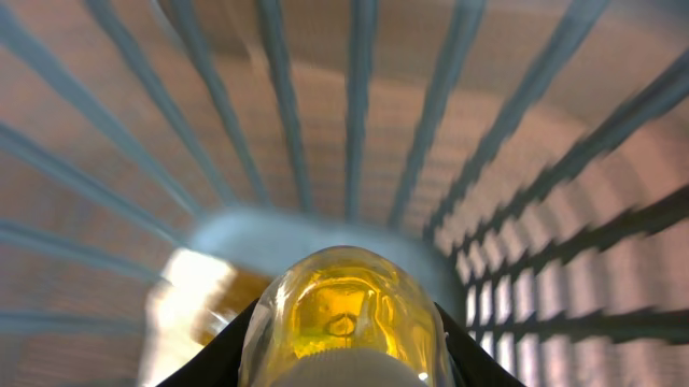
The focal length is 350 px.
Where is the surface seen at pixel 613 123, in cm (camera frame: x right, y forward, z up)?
(9.7, 12.5, 2.6)

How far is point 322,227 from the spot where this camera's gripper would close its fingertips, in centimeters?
20.0

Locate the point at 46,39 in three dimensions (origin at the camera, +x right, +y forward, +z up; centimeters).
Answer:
(-12.0, 13.9, 6.2)

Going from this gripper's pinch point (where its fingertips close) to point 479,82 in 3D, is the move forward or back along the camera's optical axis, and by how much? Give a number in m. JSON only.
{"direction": "forward", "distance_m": 0.042}

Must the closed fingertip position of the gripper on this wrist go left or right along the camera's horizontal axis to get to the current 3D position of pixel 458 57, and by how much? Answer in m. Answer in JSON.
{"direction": "right", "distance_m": 0.042}

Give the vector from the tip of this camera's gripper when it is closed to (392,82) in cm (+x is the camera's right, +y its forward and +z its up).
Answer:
(2.0, 5.0, 8.0)

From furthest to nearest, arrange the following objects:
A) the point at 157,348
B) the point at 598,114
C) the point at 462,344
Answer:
the point at 157,348
the point at 598,114
the point at 462,344

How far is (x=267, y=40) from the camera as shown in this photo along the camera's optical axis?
13.5 cm

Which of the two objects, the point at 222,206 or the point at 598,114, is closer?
the point at 598,114

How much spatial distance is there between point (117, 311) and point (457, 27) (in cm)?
24.8

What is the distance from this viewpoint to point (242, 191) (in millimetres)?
270

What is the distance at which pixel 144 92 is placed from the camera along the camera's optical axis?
174 millimetres

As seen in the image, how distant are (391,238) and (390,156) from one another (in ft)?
0.361

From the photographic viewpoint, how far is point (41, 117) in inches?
6.05

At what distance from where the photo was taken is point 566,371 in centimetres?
15.0

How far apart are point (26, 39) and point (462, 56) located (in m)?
0.167

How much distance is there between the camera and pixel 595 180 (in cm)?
14.0

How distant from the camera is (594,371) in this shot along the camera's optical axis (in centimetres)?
13.6

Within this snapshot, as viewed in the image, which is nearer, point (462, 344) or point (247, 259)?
point (462, 344)

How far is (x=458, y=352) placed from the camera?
0.067 meters

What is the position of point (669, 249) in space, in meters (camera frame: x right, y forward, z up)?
(0.106, 0.113, -0.018)

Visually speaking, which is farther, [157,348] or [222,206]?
[222,206]

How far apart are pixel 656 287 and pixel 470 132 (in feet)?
0.295

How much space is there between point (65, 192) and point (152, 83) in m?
0.072

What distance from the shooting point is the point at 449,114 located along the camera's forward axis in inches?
6.16

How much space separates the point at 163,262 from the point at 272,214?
3.52 inches

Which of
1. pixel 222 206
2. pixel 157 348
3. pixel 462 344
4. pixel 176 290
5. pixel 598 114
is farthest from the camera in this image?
pixel 222 206
